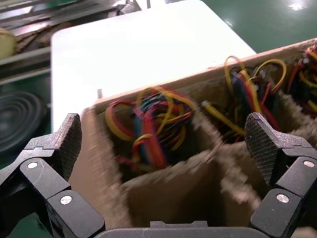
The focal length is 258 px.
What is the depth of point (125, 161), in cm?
24.3
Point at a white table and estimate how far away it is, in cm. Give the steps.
Position in the image: (130, 45)
Edge pixels: (50, 83), (220, 18)
Apparent size = √((220 − 50)² + (83 − 18)²) = 182 px
True size ≈ 58.1 cm
Distance from the camera = focal length × true size / apparent size = 258 × 58.1 / 182 = 82.4 cm
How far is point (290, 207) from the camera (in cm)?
7.6
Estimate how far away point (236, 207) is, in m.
0.20
